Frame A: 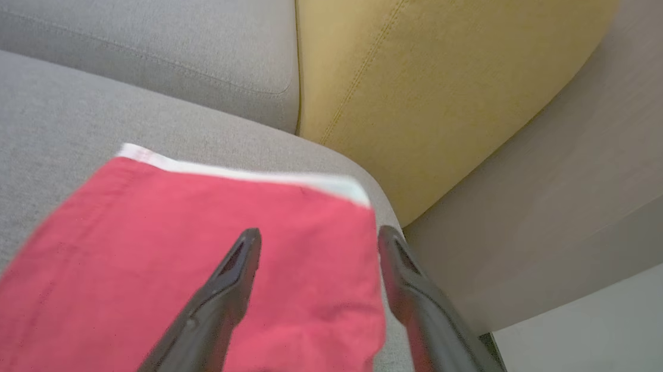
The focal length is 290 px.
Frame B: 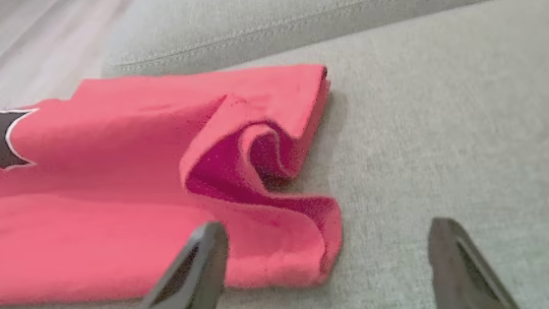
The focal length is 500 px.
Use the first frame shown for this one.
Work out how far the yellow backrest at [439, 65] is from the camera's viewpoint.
37 centimetres
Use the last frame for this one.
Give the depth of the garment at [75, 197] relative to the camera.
24 centimetres
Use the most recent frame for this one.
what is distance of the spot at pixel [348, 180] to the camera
20 centimetres
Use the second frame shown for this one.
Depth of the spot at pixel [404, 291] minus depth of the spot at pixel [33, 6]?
-223 centimetres
